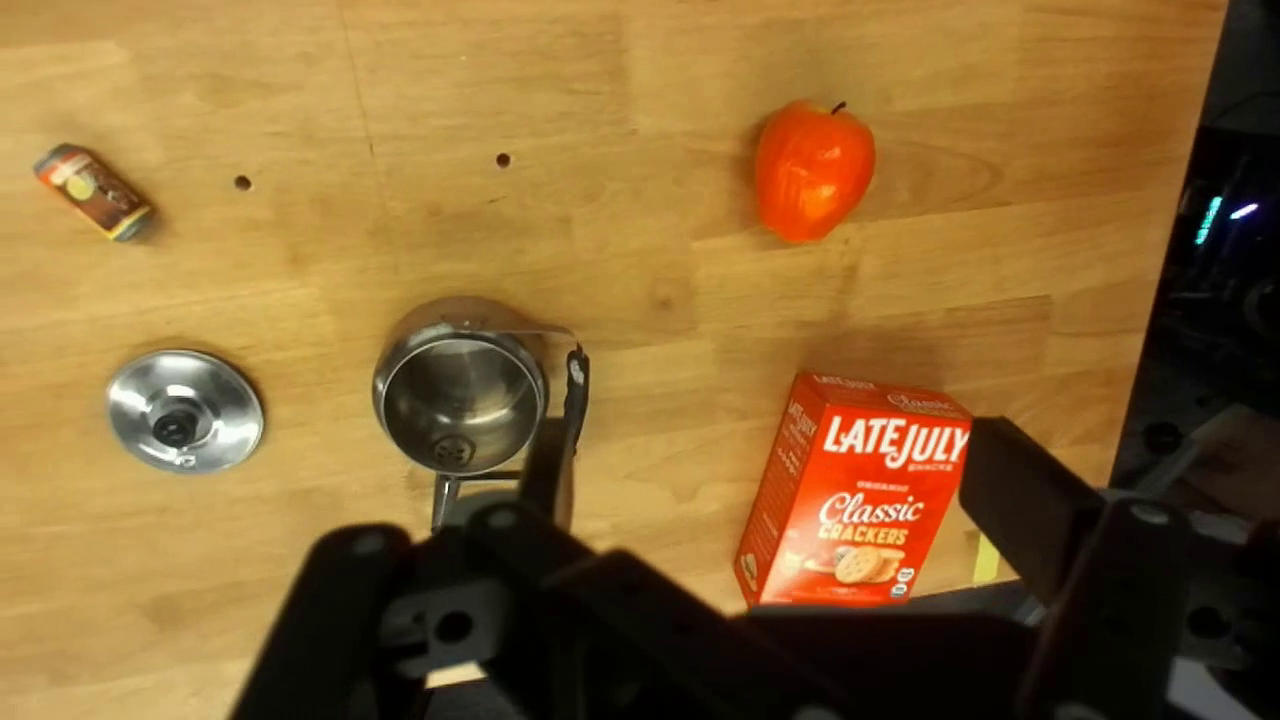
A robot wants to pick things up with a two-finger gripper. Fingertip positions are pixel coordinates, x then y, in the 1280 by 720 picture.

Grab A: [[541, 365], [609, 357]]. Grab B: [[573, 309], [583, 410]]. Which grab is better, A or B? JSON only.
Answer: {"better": "B", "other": "blocked"}

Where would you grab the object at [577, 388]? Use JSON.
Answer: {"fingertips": [[570, 414], [582, 307]]}

